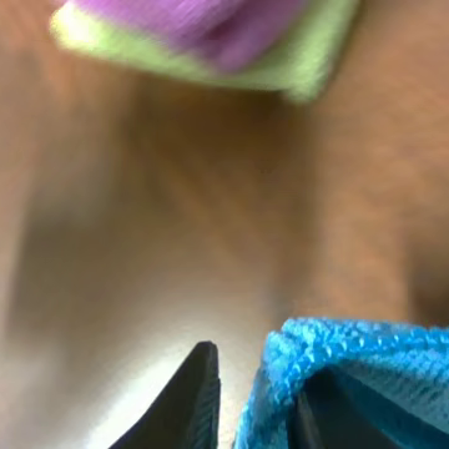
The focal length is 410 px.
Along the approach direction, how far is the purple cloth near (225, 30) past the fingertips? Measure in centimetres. That'd be 11.2 centimetres.
